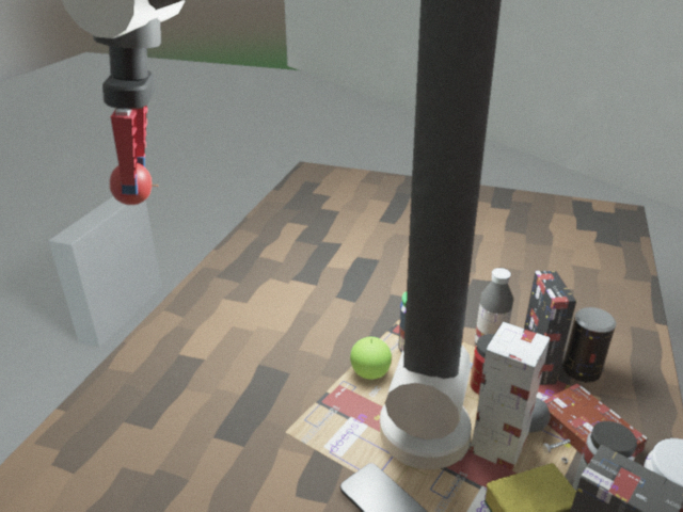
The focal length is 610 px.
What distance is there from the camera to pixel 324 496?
0.876m

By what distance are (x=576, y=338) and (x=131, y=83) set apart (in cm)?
80.8

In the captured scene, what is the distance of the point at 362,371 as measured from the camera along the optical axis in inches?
41.34

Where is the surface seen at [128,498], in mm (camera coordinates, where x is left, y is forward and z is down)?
(307, 874, 350)

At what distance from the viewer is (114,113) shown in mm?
790

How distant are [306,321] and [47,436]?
0.499 m

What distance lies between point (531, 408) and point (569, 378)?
218 millimetres

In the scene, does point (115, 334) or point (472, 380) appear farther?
point (115, 334)

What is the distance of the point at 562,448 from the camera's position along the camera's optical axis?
0.948 metres

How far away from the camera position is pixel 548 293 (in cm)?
99.2

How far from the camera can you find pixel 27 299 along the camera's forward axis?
253.7 cm

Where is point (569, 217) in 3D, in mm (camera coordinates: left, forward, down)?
(-598, 1596, -102)

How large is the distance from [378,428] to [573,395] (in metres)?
0.329

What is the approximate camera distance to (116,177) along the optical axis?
86.7 cm

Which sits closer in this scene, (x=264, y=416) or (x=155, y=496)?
(x=155, y=496)

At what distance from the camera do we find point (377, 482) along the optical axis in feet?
2.906

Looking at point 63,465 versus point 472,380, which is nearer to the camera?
point 63,465

